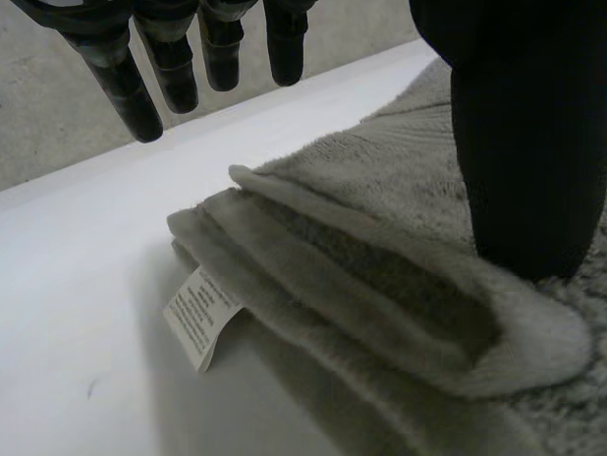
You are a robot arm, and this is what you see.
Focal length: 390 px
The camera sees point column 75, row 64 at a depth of 20.7 in.
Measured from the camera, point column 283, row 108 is 20.5 in away.
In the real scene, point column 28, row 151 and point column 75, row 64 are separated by 5.4 in, point to point.
